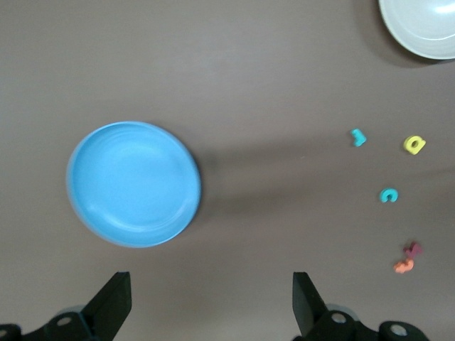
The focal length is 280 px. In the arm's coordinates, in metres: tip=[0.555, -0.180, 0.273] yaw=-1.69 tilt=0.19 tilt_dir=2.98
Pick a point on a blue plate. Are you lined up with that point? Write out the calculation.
Blue plate: pixel (133, 180)
Where the gripper would land: (224, 164)
Error right in the picture ~ -0.142 m
Error up in the picture ~ -0.022 m
Picture right, in the arm's axes = (cos(yaw), sin(yaw)) = (cos(-1.69), sin(-1.69)) = (-0.119, -0.993)
Picture up, in the arm's axes = (-sin(yaw), cos(yaw)) = (0.993, -0.119)
Move = error right * picture right + error up * picture up = -0.142 * (-0.119, -0.993) + (-0.022) * (0.993, -0.119) = (-0.005, 0.144) m
Goal = tip + move = (0.555, -0.180) + (-0.005, 0.144) = (0.550, -0.036) m
Distance to move = sqrt((-0.005)**2 + 0.144**2) = 0.144 m
Lined up (within 0.02 m)? 0.144 >= 0.02, so no
